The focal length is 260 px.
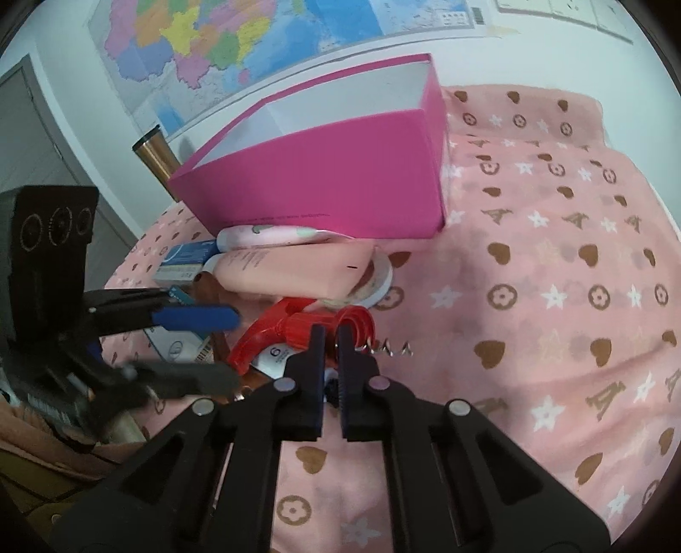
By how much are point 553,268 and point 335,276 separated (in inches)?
6.18

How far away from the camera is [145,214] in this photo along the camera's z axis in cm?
107.9

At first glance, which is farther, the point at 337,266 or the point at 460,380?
the point at 337,266

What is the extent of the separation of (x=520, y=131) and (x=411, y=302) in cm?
31.6

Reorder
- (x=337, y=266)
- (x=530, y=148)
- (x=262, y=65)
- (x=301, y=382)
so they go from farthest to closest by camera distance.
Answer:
(x=262, y=65) > (x=530, y=148) > (x=337, y=266) > (x=301, y=382)

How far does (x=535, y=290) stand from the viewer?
0.131 m

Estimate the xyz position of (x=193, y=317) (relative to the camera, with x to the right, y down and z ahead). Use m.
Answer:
(-0.088, 0.033, 0.150)

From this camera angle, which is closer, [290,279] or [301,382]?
[301,382]

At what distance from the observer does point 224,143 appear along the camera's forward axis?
332 mm

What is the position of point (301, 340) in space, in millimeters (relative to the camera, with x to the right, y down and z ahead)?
(-15, 39, 136)

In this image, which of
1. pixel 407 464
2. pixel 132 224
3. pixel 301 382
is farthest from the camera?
pixel 132 224

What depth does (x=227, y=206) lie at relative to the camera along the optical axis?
26.0 cm

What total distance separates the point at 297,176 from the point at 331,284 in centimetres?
8.7

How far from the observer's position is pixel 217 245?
0.886 feet

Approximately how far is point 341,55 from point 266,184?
0.287 m

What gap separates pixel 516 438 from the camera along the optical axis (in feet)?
0.275

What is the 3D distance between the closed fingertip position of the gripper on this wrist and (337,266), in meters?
0.063

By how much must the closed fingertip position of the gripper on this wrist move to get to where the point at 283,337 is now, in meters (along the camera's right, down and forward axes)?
(-0.029, 0.005, 0.020)

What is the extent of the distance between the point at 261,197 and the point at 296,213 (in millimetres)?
35

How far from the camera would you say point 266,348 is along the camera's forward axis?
0.504ft

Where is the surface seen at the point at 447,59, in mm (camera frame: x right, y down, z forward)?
(167, -295, 256)

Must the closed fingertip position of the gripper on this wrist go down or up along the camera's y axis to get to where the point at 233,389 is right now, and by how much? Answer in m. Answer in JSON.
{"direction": "down", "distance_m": 0.018}

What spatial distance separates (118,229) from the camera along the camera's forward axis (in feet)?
3.703

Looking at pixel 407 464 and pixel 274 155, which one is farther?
pixel 274 155

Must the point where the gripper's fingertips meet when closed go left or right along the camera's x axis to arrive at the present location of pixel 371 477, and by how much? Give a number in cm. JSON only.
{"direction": "right", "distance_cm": 2.0}

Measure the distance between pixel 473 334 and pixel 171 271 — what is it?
1.024ft

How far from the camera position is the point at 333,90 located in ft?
1.091
